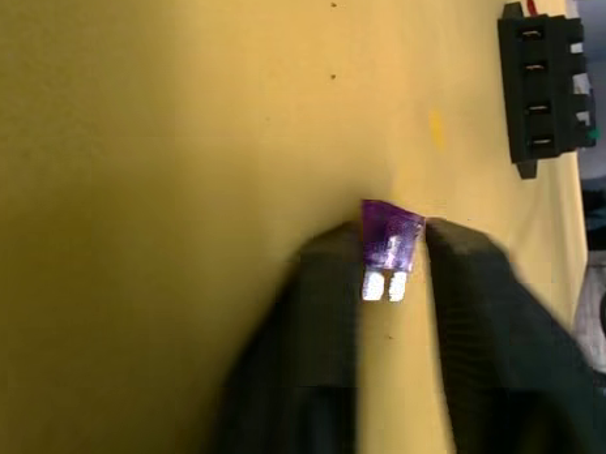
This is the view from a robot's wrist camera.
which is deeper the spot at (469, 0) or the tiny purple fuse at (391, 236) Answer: the spot at (469, 0)
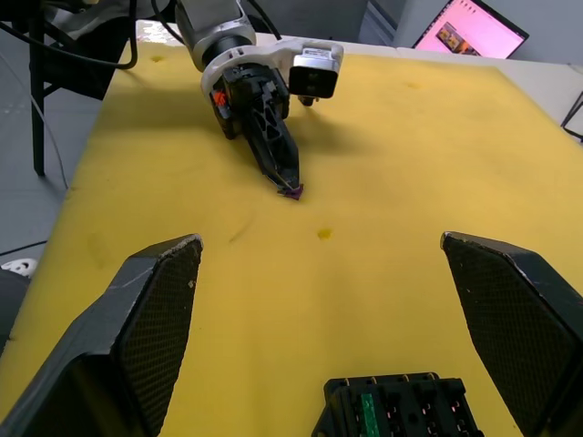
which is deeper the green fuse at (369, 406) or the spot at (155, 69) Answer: the spot at (155, 69)
